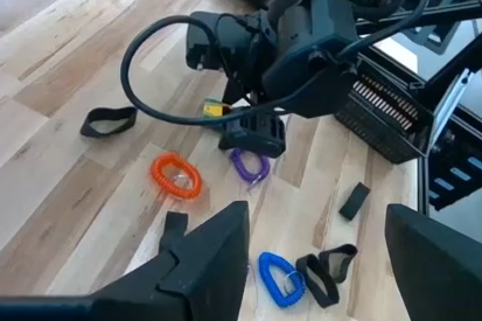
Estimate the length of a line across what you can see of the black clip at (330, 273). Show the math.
Actual size ~ 5.1 cm
Edges: (324, 252), (339, 298)
Size in pixels = sqrt((339 - 324)**2 + (298 - 252)**2) = 48 px
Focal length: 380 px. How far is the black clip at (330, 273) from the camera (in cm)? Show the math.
Depth = focal length * actual size / size in pixels = 380 * 5.1 / 48 = 40.4 cm
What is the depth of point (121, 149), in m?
0.380
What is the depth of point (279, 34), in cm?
28.7
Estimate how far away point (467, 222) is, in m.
2.094
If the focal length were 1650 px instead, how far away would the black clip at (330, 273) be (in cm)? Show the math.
Depth = focal length * actual size / size in pixels = 1650 * 5.1 / 48 = 175.3 cm
